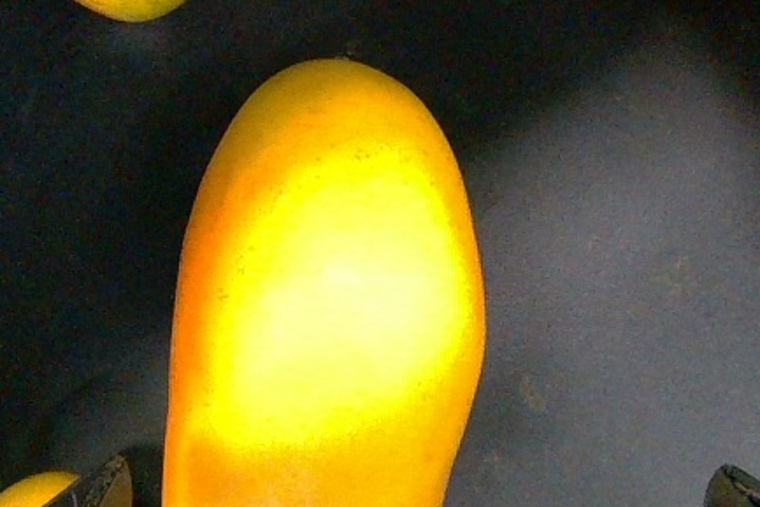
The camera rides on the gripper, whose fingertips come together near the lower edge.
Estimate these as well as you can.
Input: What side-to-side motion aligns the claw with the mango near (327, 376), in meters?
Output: Left 0.013 meters.
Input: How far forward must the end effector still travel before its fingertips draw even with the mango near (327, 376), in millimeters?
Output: Approx. 17 millimeters.
